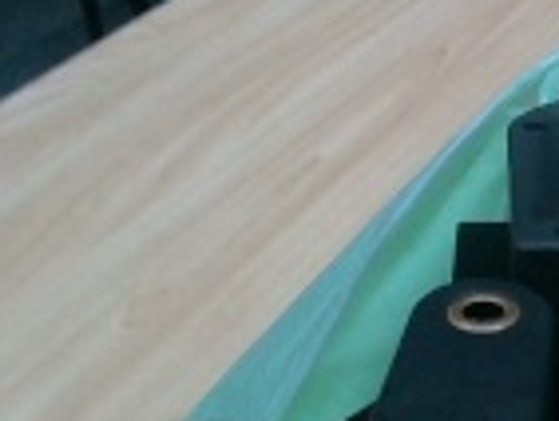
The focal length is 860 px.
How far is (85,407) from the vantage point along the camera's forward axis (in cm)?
35.0

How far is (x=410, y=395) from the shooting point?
63mm

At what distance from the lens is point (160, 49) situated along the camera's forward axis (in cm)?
52.2

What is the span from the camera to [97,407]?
0.349m

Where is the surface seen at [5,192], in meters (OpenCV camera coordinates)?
(-0.127, -0.010, 0.461)

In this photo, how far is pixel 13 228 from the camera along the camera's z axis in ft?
1.440

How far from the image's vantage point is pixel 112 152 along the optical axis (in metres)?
0.461

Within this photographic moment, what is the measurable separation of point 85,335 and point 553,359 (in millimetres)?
327

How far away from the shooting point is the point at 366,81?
45.1cm

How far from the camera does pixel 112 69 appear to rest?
1.707 feet

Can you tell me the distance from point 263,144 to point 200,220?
0.172 feet

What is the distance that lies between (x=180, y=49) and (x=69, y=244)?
0.485ft

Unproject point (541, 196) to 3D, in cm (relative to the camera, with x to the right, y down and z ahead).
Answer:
(2.6, -0.1, 8.4)

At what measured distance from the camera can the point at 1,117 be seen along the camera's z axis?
1.677 ft

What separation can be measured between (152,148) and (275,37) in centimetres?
10.1

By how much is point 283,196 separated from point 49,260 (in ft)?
0.341

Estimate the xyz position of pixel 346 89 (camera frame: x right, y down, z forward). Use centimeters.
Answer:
(3.5, -6.3, 44.9)

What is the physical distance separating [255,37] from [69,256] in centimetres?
16.8
